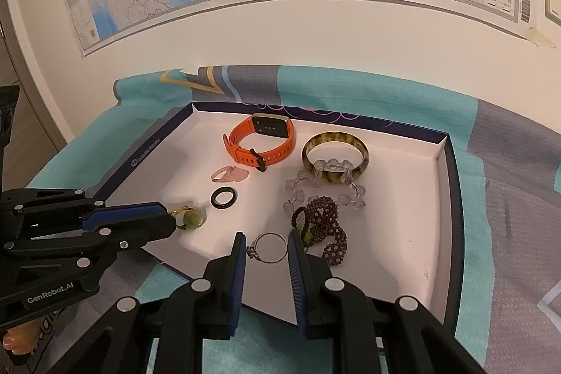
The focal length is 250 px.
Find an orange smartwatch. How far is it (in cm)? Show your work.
Position in the image: (271, 125)
Opposite edges: (234, 160), (290, 121)
Apparent size = √((290 - 234)² + (160 - 121)²) = 68 px
Real size ≈ 6.8 cm
Depth = focal length × real size / apparent size = 250 × 6.8 / 68 = 25.0 cm
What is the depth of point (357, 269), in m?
0.146
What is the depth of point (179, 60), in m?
0.379
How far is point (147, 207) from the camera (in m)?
0.151
